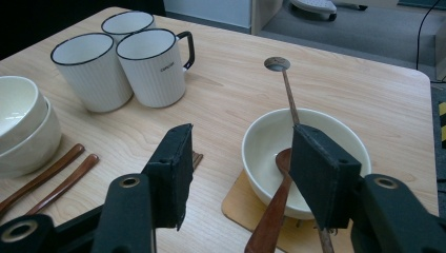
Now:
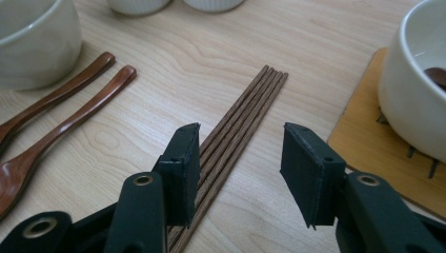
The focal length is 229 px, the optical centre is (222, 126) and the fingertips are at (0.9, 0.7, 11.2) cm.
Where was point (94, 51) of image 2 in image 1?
[70, 142]
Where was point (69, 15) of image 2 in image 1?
[52, 124]
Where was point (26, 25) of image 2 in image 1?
[24, 139]
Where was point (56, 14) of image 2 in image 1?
[43, 127]
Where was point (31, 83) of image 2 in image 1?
[20, 173]
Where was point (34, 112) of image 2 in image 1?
[21, 193]
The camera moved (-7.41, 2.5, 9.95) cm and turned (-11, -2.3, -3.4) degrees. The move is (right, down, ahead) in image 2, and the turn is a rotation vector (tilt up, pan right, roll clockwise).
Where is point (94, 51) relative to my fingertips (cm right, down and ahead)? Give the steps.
Match in image 1: (70, 142)
Lens distortion: small
Corrected for the turn = (70, 142) rotated by (11, 2.3, 3.4) degrees = (82, 89)
Disparity in y = 89 - 51 = 38 px
Pixels from centre = 89 - 126 = -37 px
Depth = (focal length · move down - pixels from centre · move ahead) / disparity = (229 · 2.5 - (-37) · 9.95) / 38 = (572.5 - (-368.15)) / 38 = 940.65 / 38 = 24.8 cm
Right of the camera = (x - centre x) · depth / focal length = (94 - 222) · 24.8 / 229 = -13.9 cm
Down from the camera = (y - centre y) · depth / focal length = (51 - 126) · 24.8 / 229 = -8.1 cm
Offset = (right, down, depth) - fingertips = (-13.9, -8.1, 24.8) - (0.9, 0.7, 11.2) = (-14.8, -8.8, 13.6) cm
Is that point where the fingertips would close? no
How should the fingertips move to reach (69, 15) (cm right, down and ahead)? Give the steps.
Match in image 1: (52, 124)
Lens distortion: small
Corrected for the turn = (52, 124) rotated by (11, 2.3, 3.4) degrees = (64, 70)
Disparity in y = 70 - 15 = 55 px
Pixels from centre = 70 - 126 = -56 px
Depth = (focal length · move down - pixels from centre · move ahead) / disparity = (229 · 2.5 - (-56) · 9.95) / 55 = (572.5 - (-557.2)) / 55 = 1129.7 / 55 = 20.5 cm
Right of the camera = (x - centre x) · depth / focal length = (69 - 222) · 20.5 / 229 = -13.7 cm
Down from the camera = (y - centre y) · depth / focal length = (15 - 126) · 20.5 / 229 = -9.9 cm
Offset = (right, down, depth) - fingertips = (-13.7, -9.9, 20.5) - (0.9, 0.7, 11.2) = (-14.6, -10.6, 9.3) cm
Is that point where the fingertips would close? no
